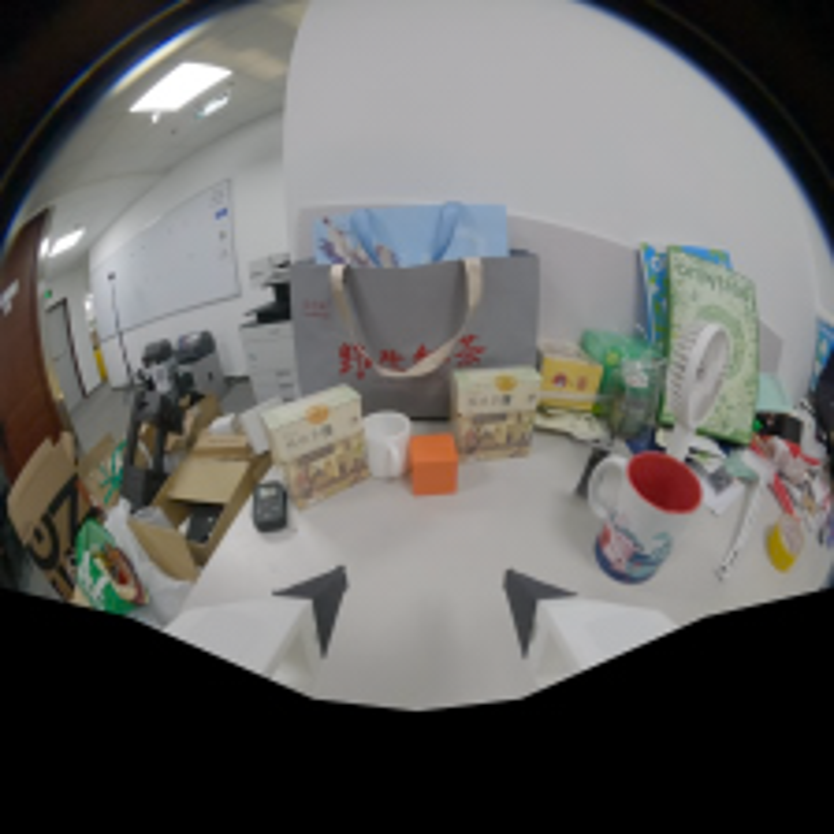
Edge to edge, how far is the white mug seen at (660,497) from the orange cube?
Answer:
13.7 cm
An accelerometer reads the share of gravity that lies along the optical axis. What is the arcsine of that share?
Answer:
29 deg
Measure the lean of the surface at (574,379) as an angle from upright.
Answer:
1 deg
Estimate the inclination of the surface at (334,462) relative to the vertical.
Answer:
3 deg
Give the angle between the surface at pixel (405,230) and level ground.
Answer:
89 deg
